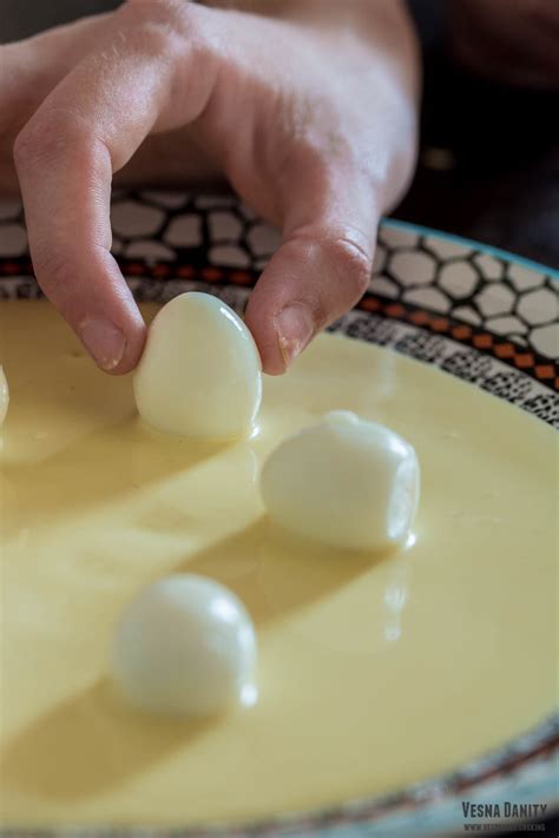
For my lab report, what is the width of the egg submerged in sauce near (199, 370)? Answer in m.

The egg submerged in sauce near (199, 370): about 0.026 metres.

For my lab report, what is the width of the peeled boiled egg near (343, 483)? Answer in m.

The peeled boiled egg near (343, 483): about 0.025 metres.

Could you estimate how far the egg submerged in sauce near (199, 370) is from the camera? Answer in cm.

Approximately 35.3 centimetres.

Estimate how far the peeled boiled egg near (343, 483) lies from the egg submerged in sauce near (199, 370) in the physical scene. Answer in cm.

My estimate is 4.6 centimetres.

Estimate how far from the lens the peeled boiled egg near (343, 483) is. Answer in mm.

Roughly 324 millimetres.

